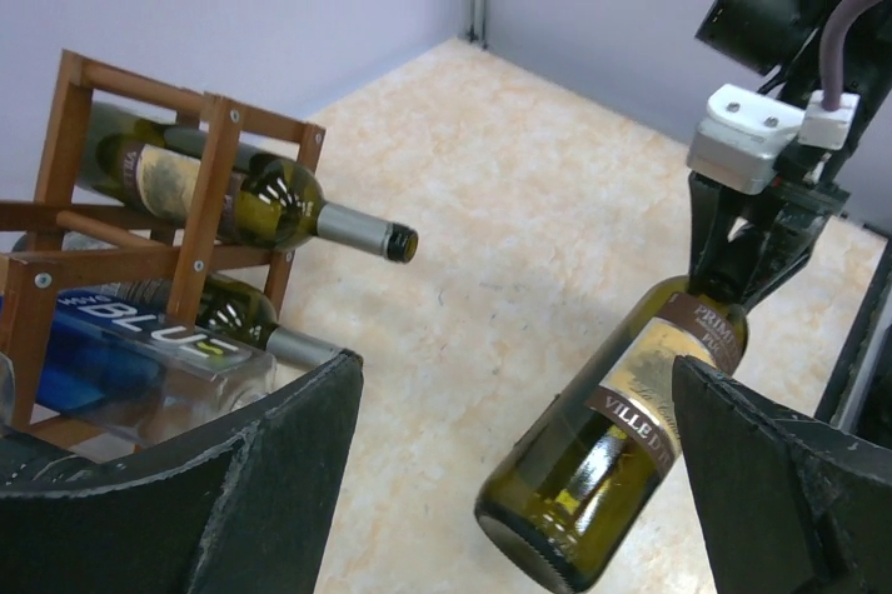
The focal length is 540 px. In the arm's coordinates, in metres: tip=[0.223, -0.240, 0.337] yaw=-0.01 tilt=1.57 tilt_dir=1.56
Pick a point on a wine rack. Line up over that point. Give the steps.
Wine rack: pixel (46, 269)
Spot straight below the gripper: (498, 534)
Gap right in the image ≈ -0.232 m
Gap up in the image ≈ 0.103 m
Image right, in the arm's axes = (cos(yaw), sin(yaw)) = (cos(-0.01), sin(-0.01)) = (1.000, -0.010)
Image up, in the arm's axes = (-sin(yaw), cos(yaw)) = (0.010, 1.000)
Move = gap right × image right + gap up × image up = -0.232 × (1.000, -0.010) + 0.103 × (0.010, 1.000) = (-0.231, 0.105) m
Target = tip + move = (0.223, -0.240) + (-0.231, 0.105) = (-0.008, -0.135) m
Length of the move = √((-0.231)² + 0.105²) = 0.254 m
Lined up already (within 0.02 m)? 0.254 ≥ 0.02, so no
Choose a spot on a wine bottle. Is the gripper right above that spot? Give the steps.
Wine bottle: pixel (145, 375)
Spot straight below the gripper: (498, 534)
Gap right in the image ≈ -0.202 m
Gap up in the image ≈ 0.080 m
Image right, in the arm's axes = (cos(yaw), sin(yaw)) = (cos(-0.01), sin(-0.01)) = (1.000, -0.010)
Image up, in the arm's axes = (-sin(yaw), cos(yaw)) = (0.010, 1.000)
Move = gap right × image right + gap up × image up = -0.202 × (1.000, -0.010) + 0.080 × (0.010, 1.000) = (-0.201, 0.082) m
Target = tip + move = (0.223, -0.240) + (-0.201, 0.082) = (0.022, -0.158) m
Length of the move = √((-0.201)² + 0.082²) = 0.217 m
Lined up (within 0.02 m)? 0.217 ≥ 0.02, so no
